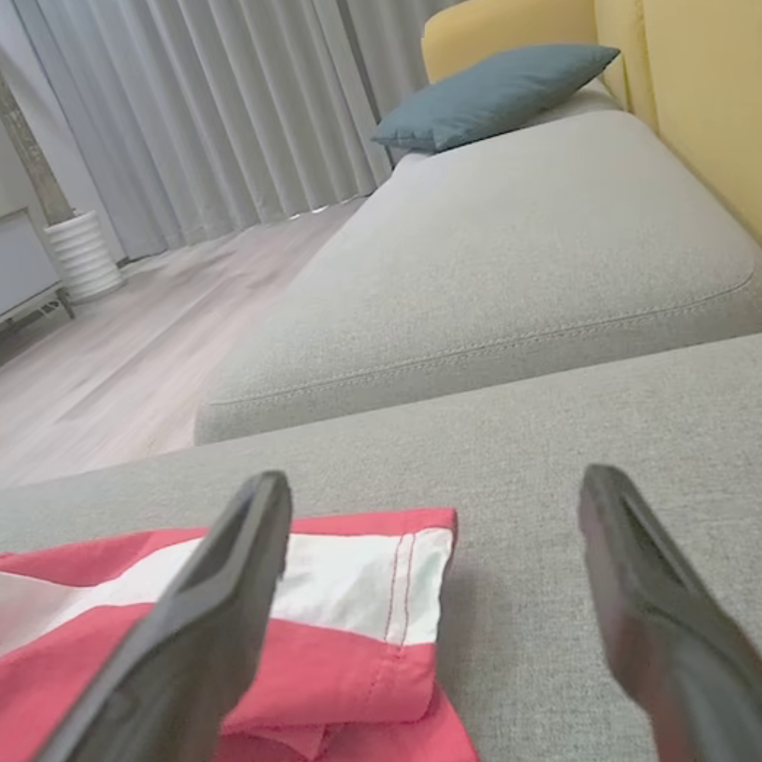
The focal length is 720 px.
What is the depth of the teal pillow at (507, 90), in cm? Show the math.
Real span ~ 53.1 cm
Edges: (390, 146), (600, 46)
Apparent span = sqrt((600 - 390)**2 + (146 - 46)**2) = 233 px
Distance from the camera = focal length * real span / apparent span = 720 * 53.1 / 233 = 164.1 cm
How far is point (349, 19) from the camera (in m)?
3.418
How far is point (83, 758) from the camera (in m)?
0.063
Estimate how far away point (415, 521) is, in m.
0.247
